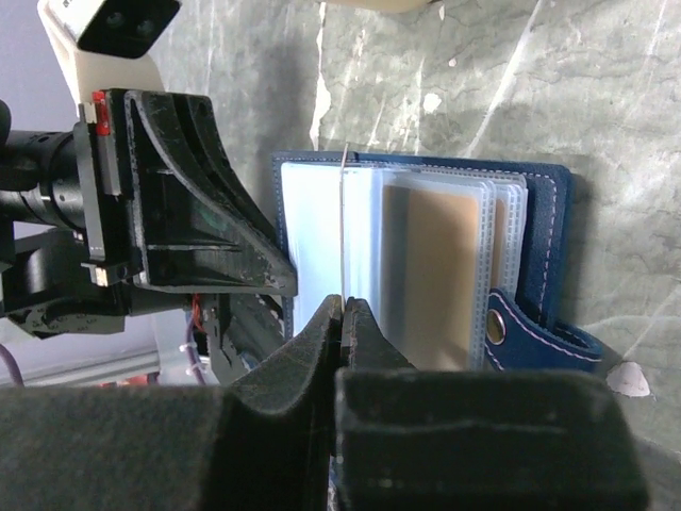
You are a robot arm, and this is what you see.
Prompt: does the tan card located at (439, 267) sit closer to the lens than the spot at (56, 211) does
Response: yes

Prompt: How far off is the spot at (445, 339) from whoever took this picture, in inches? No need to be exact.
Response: 6 inches

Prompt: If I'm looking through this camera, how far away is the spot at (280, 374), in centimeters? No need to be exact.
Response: 9 centimeters

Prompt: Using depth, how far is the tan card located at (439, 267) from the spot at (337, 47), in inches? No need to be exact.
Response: 5 inches

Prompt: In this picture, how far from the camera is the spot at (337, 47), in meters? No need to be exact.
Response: 0.21 meters

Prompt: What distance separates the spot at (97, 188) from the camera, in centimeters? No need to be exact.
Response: 23 centimeters

